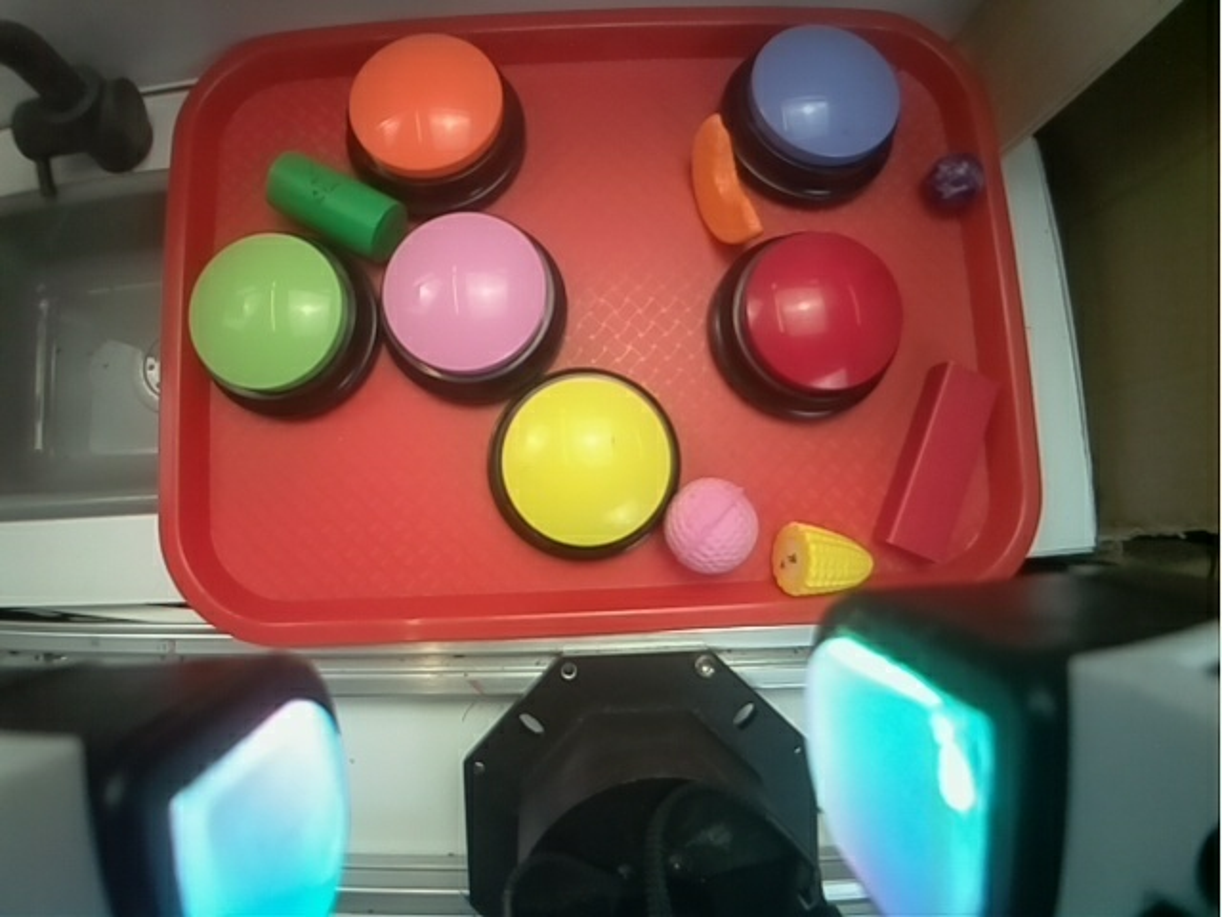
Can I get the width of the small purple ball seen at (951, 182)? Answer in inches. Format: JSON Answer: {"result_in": 1.1}
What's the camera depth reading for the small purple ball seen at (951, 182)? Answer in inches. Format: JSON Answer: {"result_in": 11.4}
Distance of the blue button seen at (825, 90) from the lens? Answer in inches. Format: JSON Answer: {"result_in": 10.9}
